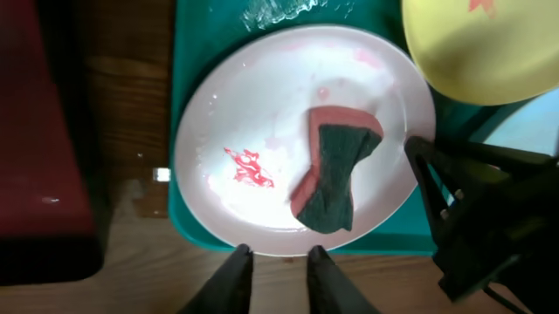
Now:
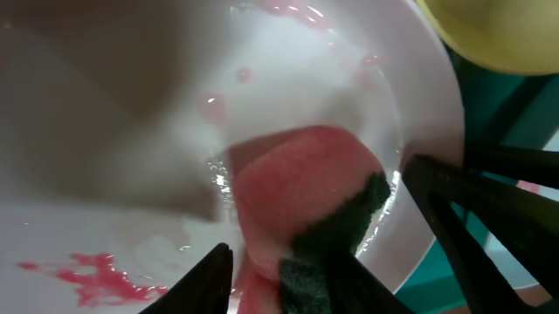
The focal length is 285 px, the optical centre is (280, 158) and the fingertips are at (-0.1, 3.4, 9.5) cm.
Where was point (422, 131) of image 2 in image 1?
[416, 124]
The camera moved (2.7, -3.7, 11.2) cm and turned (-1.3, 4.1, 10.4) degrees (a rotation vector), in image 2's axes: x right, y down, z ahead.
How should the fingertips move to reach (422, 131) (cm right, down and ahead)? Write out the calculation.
In image 1: (416, 124)
Lens distortion: small
With the camera's turn undone = (416, 124) rotated by (1.3, -4.1, -10.4) degrees = (384, 97)
Parallax in x = 384 - 422 = -38 px
Pixels from centre = 384 - 280 = 104 px
Depth = (focal length * move right - pixels from centre * move ahead) / parallax = (285 * 2.7 - 104 * 11.2) / (-38) = (769.5 - 1164.8) / (-38) = -395.3 / (-38) = 10.4 cm
Right of the camera = (x - centre x) * depth / focal length = (422 - 280) * 10.4 / 285 = 5.2 cm
Down from the camera = (y - centre y) * depth / focal length = (131 - 158) * 10.4 / 285 = -1.0 cm
From the fingertips = (right, down, depth) - fingertips = (5.2, -1.0, 10.4) - (-0.1, 3.4, 9.5) = (5.3, -4.4, 0.9) cm
Is that point where the fingertips would close? no
